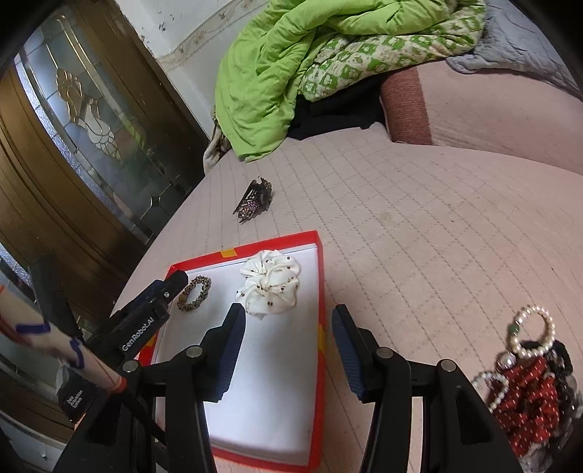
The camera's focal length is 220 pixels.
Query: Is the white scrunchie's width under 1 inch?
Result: No
